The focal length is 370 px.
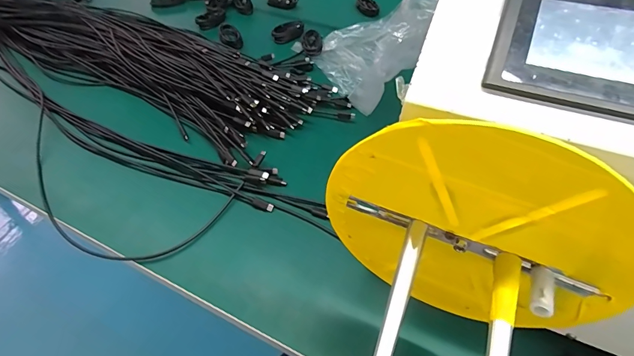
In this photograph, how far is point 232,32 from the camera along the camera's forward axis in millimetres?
717

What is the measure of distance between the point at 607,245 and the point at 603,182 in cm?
4.7

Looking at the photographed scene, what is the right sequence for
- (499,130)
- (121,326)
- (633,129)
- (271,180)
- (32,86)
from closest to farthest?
1. (499,130)
2. (633,129)
3. (271,180)
4. (32,86)
5. (121,326)

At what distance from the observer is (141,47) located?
598 mm

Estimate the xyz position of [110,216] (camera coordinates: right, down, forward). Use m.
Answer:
(-0.269, 0.049, 0.473)

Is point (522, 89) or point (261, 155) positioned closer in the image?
point (522, 89)

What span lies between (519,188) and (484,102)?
0.065 m

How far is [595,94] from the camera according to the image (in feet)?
0.767

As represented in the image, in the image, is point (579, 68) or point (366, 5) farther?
point (366, 5)

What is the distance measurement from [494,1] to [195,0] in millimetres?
749

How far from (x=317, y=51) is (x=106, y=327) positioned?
59.01 inches

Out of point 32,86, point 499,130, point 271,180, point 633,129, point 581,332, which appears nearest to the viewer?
point 499,130

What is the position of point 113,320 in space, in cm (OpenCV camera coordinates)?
(-82.9, 57.7, 150.1)

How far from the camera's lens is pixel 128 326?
4.762ft

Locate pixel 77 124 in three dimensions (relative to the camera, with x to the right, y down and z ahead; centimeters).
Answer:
(-36.3, -8.1, 54.2)

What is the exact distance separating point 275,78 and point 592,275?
1.527 ft

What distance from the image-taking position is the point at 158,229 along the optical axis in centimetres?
48.0

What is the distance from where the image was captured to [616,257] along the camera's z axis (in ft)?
0.727

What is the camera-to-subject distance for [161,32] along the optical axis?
665mm

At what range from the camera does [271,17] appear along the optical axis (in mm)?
808

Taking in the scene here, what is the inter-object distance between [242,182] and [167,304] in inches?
46.27

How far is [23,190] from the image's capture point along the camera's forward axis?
0.719 m
